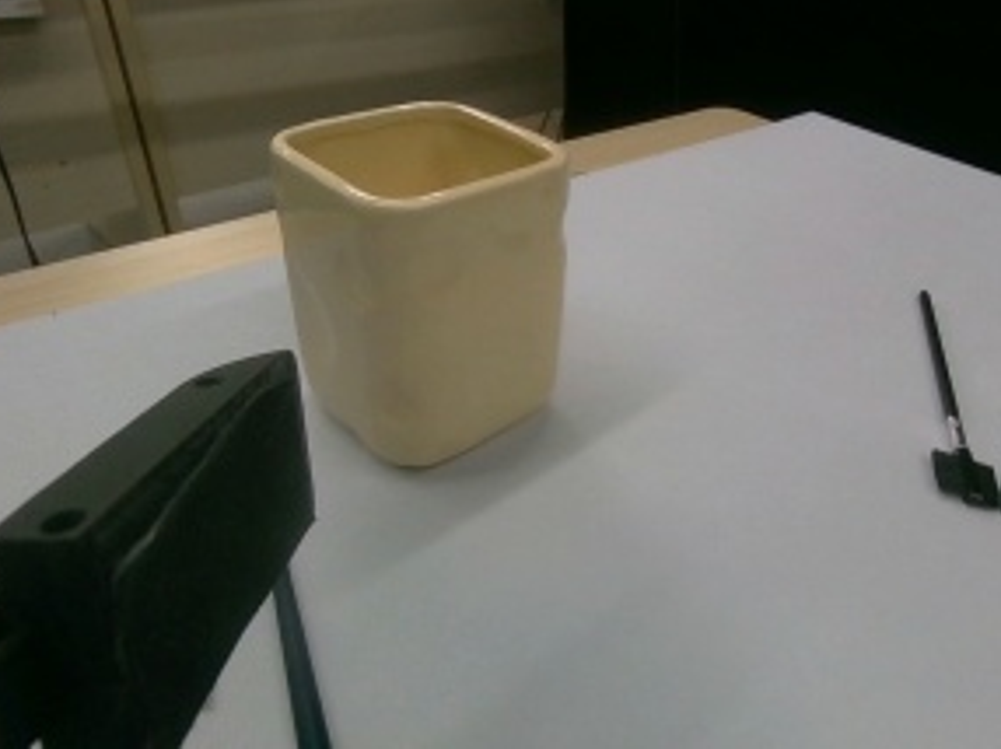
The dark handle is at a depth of 0.211 m.
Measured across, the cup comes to 0.099 m.
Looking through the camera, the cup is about 0.233 m away.
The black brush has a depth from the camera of 0.346 m.
